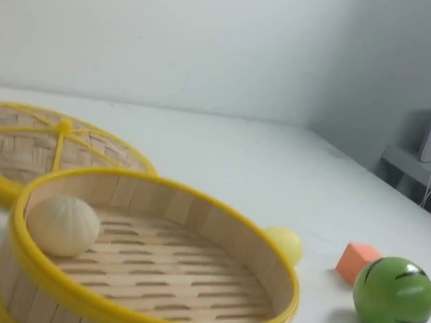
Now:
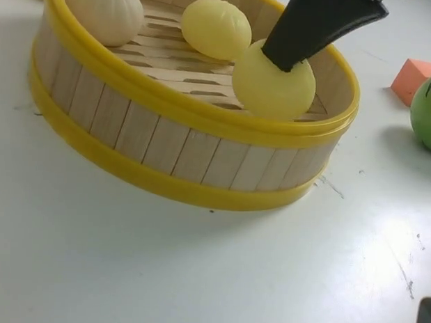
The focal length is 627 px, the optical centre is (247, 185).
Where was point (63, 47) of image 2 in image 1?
[21, 267]
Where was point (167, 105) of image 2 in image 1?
[116, 320]
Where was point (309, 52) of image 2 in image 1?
moved
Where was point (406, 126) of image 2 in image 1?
[351, 308]
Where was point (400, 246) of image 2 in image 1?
out of view
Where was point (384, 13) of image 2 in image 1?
moved
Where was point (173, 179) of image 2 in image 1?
out of view
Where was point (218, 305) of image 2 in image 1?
out of view
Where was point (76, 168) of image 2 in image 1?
out of view
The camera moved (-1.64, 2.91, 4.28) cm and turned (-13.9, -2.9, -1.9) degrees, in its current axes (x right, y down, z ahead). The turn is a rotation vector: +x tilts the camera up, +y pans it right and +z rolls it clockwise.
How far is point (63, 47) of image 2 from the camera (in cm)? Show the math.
In image 1: (21, 267)
Lens distortion: small
Without the rotation = (21, 267) rotated by (13.9, 2.9, 1.9) degrees = (56, 107)
Shift in y = 107 - 47 = 60 px
Pixels from centre = 107 - 185 = -78 px
Depth = (focal length × move down - pixels from centre × move ahead) / shift = (627 × 2.91 - (-78) × 4.28) / 60 = (1824.57 - (-333.84)) / 60 = 2158.41 / 60 = 36.0 cm
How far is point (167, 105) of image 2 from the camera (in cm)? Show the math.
In image 1: (116, 320)
Lens distortion: small
Without the rotation = (116, 320) rotated by (13.9, 2.9, 1.9) degrees = (150, 162)
Shift in y = 162 - 105 = 57 px
Pixels from centre = 162 - 185 = -23 px
Depth = (focal length × move down - pixels from centre × move ahead) / shift = (627 × 2.91 - (-23) × 4.28) / 57 = (1824.57 - (-98.44)) / 57 = 1923.01 / 57 = 33.7 cm
